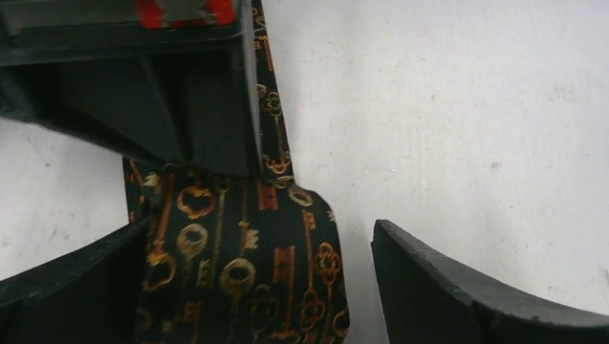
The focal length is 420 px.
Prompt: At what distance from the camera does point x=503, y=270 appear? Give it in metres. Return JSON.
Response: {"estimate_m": 0.162}

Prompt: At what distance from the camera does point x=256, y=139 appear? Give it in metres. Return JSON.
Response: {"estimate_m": 0.128}

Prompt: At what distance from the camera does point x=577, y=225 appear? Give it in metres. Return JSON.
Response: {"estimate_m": 0.171}

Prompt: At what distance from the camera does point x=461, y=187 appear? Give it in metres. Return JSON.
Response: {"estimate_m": 0.177}

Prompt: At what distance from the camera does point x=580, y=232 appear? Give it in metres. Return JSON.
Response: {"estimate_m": 0.170}

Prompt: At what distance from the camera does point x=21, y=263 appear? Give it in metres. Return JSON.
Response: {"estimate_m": 0.157}

